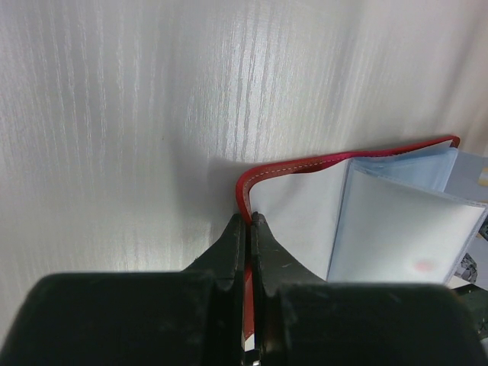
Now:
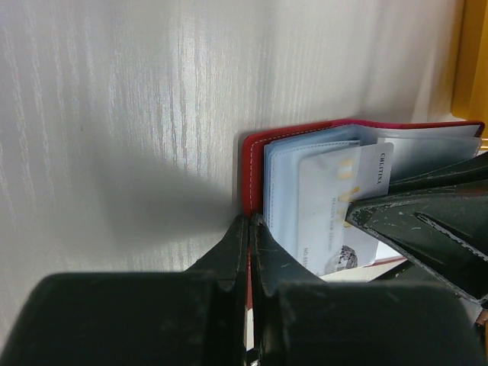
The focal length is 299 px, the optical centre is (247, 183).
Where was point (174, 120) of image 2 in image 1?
[238, 135]
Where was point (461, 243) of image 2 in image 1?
out of view
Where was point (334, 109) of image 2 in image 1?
[391, 133]
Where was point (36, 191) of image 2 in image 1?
[124, 183]
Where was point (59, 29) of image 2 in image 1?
[157, 60]
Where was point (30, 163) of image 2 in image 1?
[122, 161]
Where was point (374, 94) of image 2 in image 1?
[437, 121]
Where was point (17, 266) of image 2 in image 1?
[103, 238]
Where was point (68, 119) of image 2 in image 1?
[153, 129]
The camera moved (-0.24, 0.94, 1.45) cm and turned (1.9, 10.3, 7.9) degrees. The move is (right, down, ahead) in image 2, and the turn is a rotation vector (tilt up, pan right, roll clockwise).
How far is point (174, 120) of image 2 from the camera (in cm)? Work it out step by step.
Match in image 1: (238, 135)
Lens distortion: small
Corrected for the turn = (238, 135) rotated by (-1.9, -10.3, -7.9) degrees = (178, 150)
Disparity in y = 150 - 120 = 30 px
Pixels from centre = 150 - 183 = -33 px
Depth = (focal length · move down - pixels from centre · move ahead) / disparity = (299 · 0.94 - (-33) · 1.45) / 30 = (281.06 - (-47.85)) / 30 = 328.91 / 30 = 11.0 cm
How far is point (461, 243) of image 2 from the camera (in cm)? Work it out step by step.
Match in image 1: out of view, so can't triangulate
Estimated depth ≈ 15.2 cm
